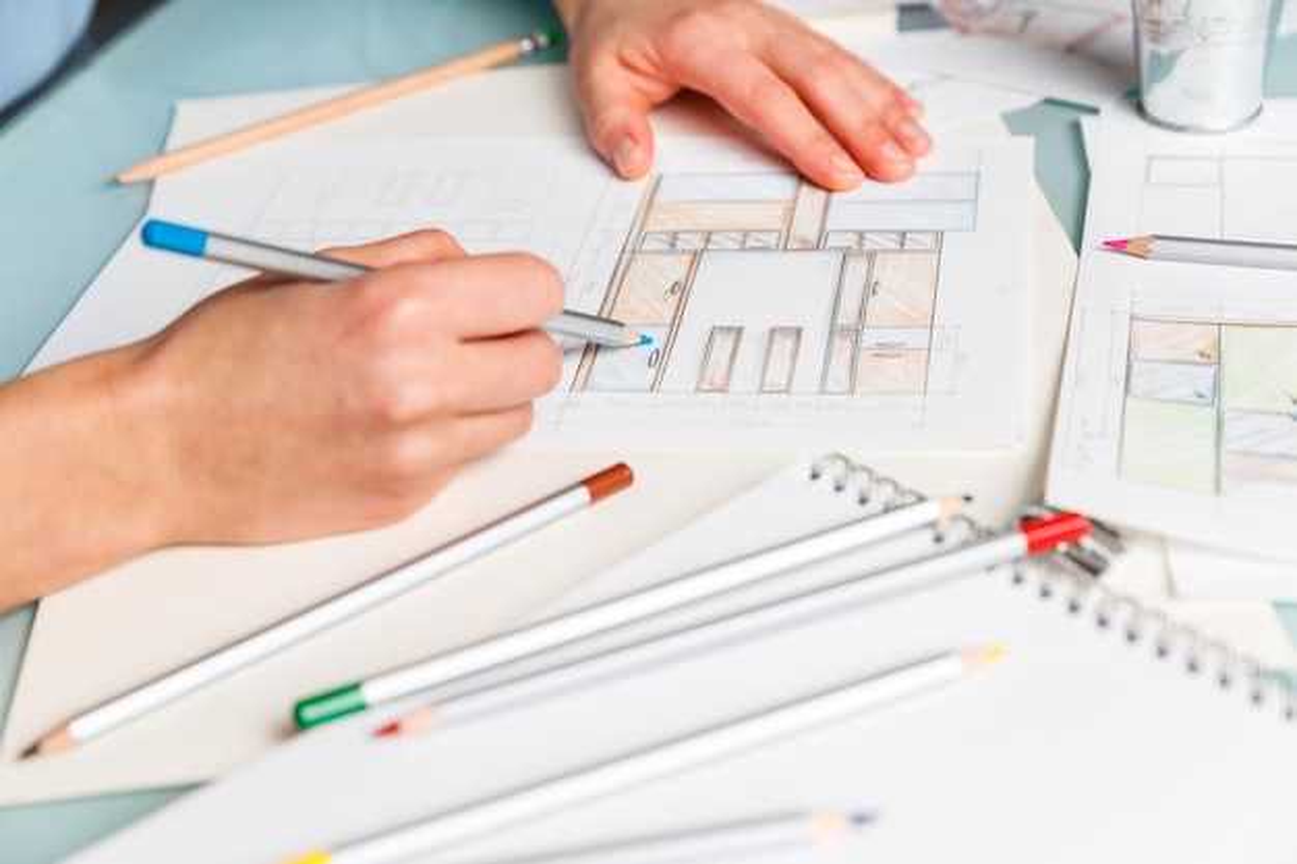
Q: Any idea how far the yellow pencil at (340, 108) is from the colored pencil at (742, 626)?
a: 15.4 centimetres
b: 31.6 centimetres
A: b
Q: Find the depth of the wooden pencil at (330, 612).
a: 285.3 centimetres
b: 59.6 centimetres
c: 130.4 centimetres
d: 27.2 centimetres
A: b
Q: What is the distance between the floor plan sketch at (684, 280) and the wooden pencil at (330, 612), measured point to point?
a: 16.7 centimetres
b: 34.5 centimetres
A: a
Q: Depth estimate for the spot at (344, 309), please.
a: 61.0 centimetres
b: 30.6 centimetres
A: a
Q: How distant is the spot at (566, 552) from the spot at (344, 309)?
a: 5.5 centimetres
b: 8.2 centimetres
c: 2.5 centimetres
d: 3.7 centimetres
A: b
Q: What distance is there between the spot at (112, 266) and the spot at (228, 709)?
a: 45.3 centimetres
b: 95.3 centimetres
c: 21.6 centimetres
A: c
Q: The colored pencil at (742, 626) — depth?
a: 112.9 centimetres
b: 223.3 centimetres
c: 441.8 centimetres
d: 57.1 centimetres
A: d
